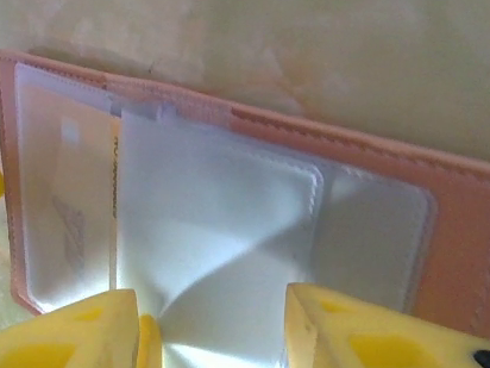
[request] Distance between end-effector fingertips and the holder at pixel (466, 220)?
[reply] Approx. 0.051 m
